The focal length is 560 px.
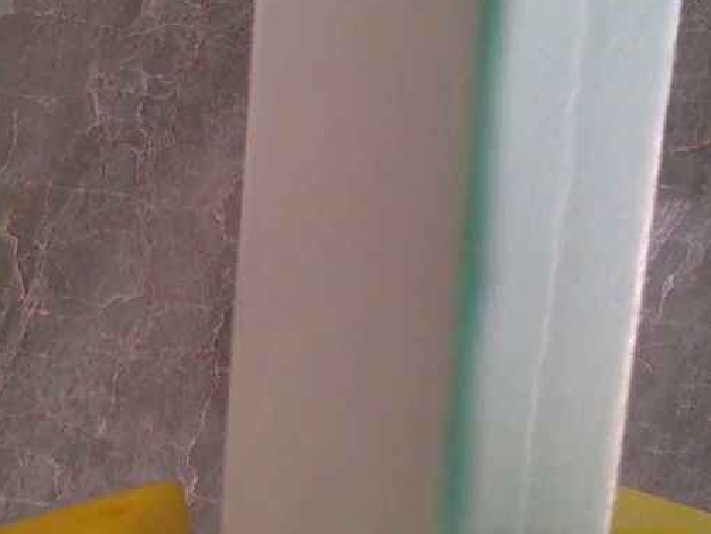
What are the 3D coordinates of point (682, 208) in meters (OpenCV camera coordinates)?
(0.093, -0.017, 0.161)

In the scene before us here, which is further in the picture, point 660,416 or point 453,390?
point 660,416

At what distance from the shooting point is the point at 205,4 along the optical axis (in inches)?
5.92

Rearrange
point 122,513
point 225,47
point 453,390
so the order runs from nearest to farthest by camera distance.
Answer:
point 453,390
point 122,513
point 225,47

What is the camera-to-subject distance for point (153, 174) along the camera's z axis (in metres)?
0.152

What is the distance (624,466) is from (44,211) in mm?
183

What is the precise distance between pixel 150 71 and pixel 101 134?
22 millimetres

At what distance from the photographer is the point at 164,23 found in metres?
0.150

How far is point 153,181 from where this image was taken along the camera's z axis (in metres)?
0.153

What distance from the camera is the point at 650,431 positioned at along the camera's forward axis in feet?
0.540

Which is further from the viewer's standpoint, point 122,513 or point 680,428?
point 680,428

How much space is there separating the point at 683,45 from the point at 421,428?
0.155m

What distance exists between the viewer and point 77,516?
0.073 meters

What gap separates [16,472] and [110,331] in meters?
0.051

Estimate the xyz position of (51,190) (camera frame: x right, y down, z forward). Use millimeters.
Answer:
(-84, -21, 151)

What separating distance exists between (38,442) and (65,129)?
9.0 centimetres

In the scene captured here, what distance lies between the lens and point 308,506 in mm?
54

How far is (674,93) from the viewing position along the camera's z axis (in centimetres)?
15.8

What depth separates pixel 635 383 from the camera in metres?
0.163

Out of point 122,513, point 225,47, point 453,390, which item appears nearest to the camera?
point 453,390

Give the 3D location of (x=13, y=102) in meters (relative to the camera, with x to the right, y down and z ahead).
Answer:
(-0.093, -0.045, 0.149)

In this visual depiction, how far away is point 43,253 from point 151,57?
0.204 feet
